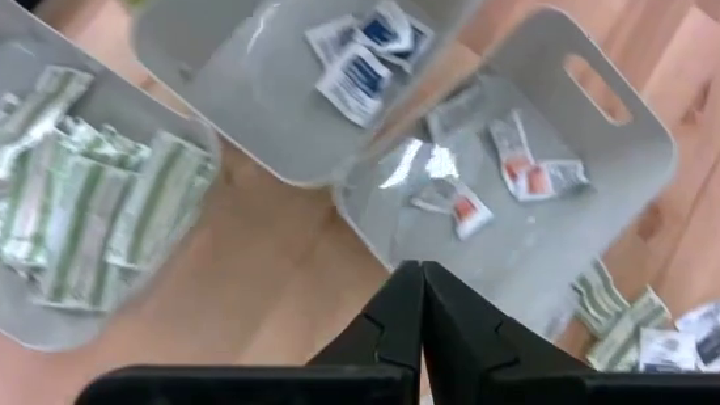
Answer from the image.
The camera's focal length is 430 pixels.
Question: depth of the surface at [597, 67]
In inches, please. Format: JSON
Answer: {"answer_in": 10.5}

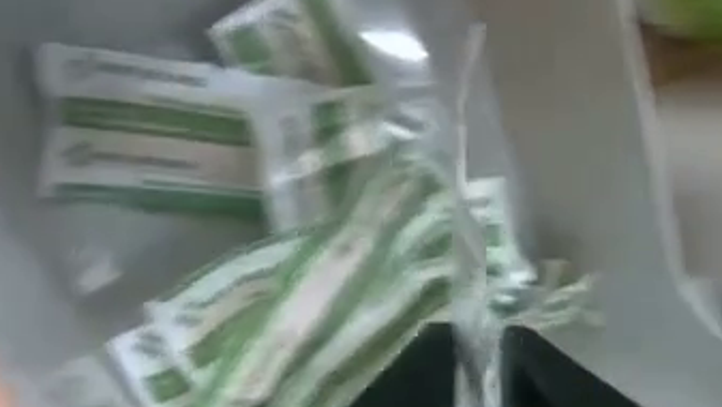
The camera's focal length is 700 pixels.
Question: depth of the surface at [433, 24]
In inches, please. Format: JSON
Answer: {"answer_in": 7.4}

